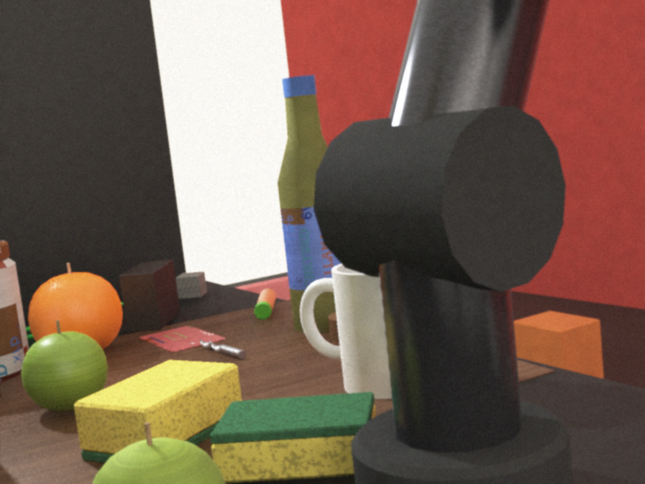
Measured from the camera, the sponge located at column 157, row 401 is 53.5 cm away.
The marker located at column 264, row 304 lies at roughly 89.3 cm from the camera.
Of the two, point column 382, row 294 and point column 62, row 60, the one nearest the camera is point column 382, row 294.
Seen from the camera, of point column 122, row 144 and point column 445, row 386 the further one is point column 122, row 144.
